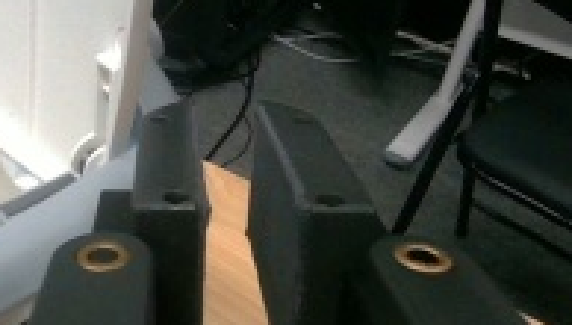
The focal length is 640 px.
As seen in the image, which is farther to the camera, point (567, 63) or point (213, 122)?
point (567, 63)

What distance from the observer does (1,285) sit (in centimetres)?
11.9

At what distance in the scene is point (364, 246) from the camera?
0.258ft

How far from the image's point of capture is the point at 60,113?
0.17 metres

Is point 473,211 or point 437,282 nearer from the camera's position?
point 437,282

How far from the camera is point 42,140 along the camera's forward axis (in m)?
0.18

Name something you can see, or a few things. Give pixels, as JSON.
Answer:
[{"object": "desk leg", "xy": [455, 72]}]

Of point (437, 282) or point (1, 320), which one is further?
point (1, 320)

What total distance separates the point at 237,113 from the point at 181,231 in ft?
5.50

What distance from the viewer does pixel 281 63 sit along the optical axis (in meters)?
2.00

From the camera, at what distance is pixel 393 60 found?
2.10 metres

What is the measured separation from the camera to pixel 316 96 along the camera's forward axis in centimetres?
187.0

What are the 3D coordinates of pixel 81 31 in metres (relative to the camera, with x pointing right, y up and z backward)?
(-0.049, 0.032, -0.147)

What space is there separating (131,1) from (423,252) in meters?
0.08

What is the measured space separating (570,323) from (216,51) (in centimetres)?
102.5

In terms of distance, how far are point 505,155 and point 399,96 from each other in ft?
3.21

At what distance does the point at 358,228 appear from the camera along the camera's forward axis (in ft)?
0.26

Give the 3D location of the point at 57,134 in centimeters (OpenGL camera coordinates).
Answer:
(-6.4, 0.8, -17.2)
